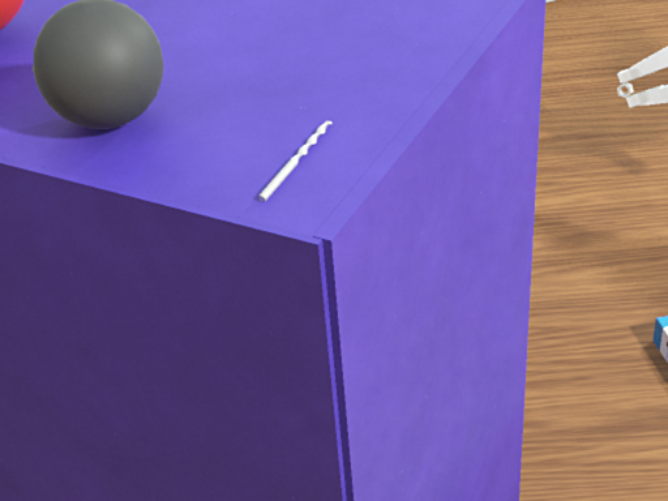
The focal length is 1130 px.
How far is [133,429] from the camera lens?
1.872 ft

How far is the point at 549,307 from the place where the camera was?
3.476 ft

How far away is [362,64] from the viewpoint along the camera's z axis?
540 millimetres

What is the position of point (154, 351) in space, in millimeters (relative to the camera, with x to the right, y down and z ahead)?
(-83, 47, 522)

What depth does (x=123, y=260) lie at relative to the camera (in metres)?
0.49

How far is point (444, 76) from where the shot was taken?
1.725ft

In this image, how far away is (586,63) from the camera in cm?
141.8

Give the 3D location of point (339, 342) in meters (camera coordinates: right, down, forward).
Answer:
(0.002, 0.038, 0.463)

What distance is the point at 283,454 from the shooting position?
20.55 inches

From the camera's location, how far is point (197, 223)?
0.46m

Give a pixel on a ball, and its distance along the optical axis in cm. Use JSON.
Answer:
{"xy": [98, 63], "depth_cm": 47.1}
